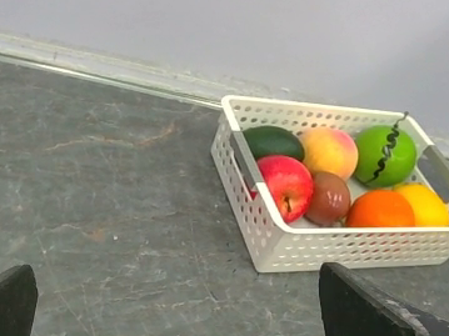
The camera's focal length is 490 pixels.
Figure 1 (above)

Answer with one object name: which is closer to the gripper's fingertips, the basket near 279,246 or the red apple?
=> The basket.
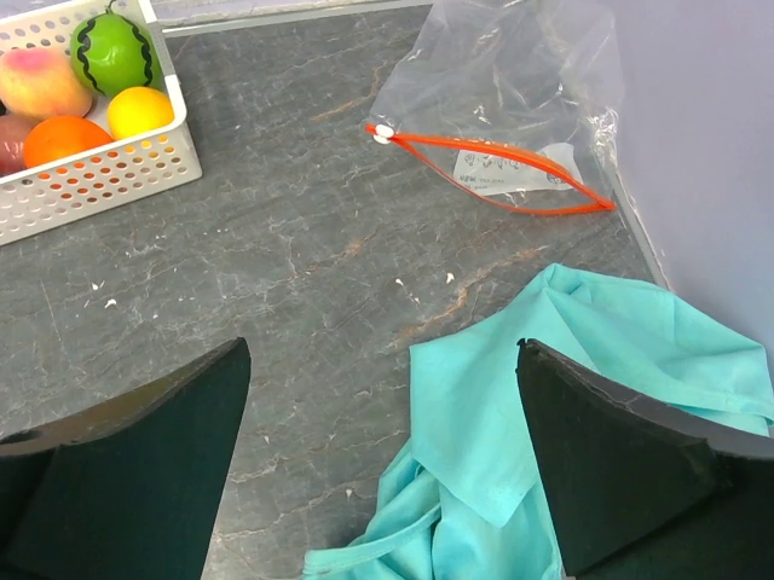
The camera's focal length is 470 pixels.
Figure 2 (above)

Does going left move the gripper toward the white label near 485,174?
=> No.
